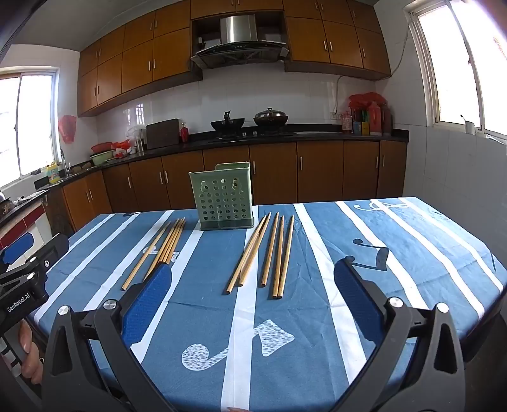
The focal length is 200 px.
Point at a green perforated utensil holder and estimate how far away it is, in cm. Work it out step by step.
Pixel: (222, 190)
Edges: (194, 198), (251, 194)
Apparent size = sqrt((251 - 194)^2 + (198 - 194)^2) = 57 px
Actual size: about 12.9 cm
Distance from the camera = focal length * actual size / apparent size = 200 * 12.9 / 57 = 45.3 cm
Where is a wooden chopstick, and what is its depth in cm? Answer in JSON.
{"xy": [291, 226], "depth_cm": 44.0}
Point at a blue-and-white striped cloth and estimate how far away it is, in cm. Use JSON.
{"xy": [214, 351], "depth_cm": 18.2}
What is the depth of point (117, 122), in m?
1.931
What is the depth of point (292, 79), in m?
1.770
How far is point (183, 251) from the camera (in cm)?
38.5
